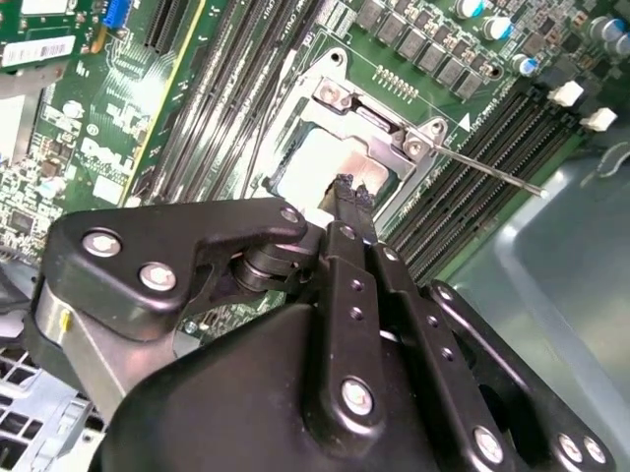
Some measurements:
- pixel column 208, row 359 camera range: 6.5 cm
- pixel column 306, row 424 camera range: 6.2 cm
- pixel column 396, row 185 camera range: 19.0 cm
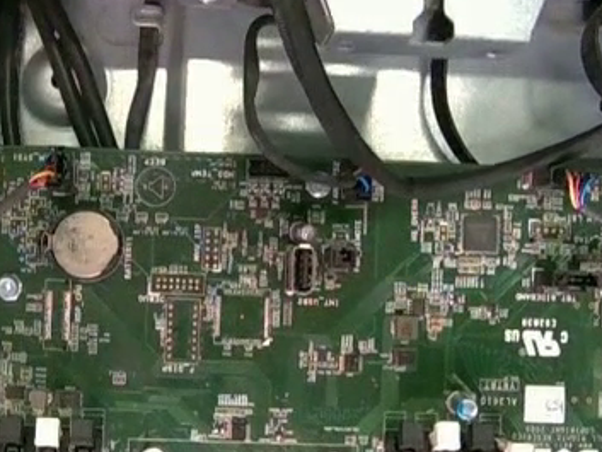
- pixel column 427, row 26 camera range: 14.1 cm
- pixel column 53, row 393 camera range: 19.7 cm
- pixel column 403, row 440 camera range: 19.3 cm
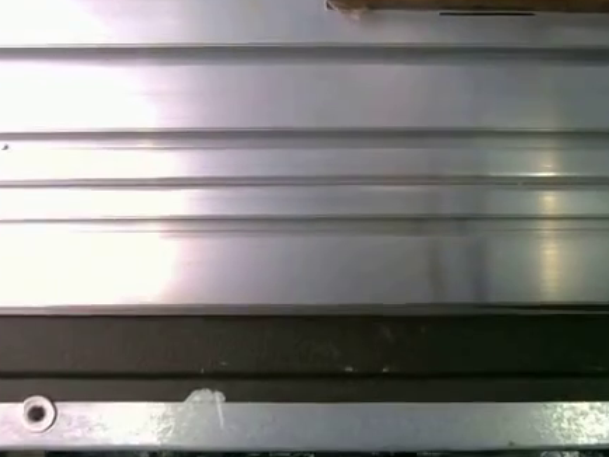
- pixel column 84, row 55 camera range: 26.7 cm
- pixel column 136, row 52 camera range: 26.6 cm
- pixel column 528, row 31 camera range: 25.2 cm
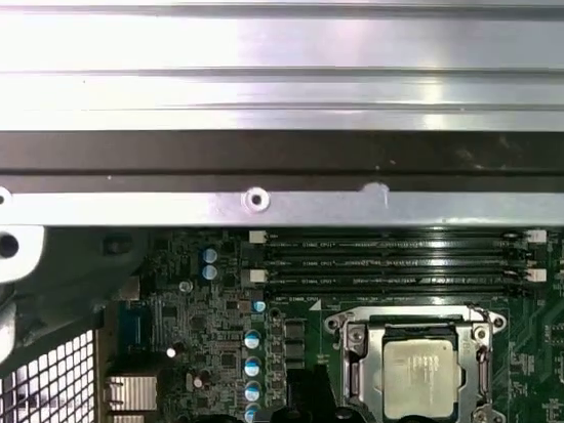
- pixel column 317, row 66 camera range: 25.4 cm
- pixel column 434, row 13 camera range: 25.5 cm
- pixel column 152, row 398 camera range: 19.4 cm
